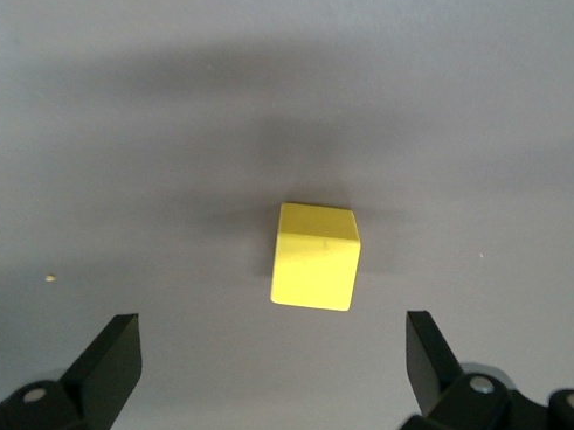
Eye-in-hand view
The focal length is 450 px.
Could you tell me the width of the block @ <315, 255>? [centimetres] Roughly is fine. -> My estimate is 5 cm.
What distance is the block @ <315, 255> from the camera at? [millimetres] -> It's about 267 mm away.
